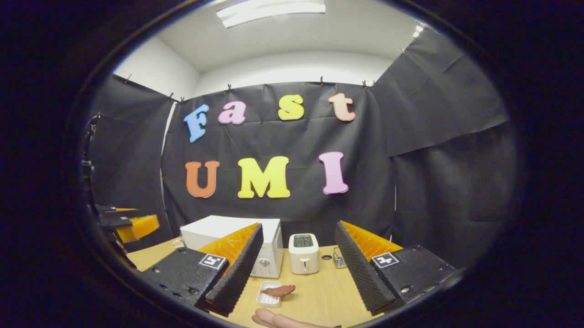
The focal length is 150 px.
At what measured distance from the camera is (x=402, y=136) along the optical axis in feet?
2.411

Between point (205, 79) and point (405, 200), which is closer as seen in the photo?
point (405, 200)

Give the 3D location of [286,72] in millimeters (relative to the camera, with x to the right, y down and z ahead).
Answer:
(-71, -1111, 1219)

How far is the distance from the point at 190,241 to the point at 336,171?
0.962 meters

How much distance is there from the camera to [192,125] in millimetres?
1000

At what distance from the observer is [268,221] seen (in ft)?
2.373

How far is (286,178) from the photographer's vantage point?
3.149 feet

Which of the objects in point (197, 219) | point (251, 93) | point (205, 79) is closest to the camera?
point (197, 219)

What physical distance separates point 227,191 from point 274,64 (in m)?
1.563

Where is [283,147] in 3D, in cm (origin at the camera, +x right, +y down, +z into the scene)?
(-6.9, -15.1, 99.7)

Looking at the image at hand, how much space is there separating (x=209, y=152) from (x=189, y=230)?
2.286ft

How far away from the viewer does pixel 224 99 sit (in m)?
1.046

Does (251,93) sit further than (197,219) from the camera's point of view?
Yes

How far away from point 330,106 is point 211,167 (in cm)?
103.0

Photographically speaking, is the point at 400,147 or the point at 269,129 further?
the point at 269,129

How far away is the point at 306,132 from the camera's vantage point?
1.009 meters

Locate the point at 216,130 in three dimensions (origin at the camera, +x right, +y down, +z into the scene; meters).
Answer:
(-0.603, -0.332, 1.009)

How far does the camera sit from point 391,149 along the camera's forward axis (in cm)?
86.7

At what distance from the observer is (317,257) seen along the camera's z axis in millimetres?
493

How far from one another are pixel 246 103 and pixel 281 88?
1.076ft

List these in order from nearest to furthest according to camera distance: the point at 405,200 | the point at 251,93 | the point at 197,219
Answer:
the point at 405,200 → the point at 197,219 → the point at 251,93

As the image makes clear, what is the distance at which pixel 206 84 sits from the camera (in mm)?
1260

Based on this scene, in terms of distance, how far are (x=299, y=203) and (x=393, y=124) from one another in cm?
91.0
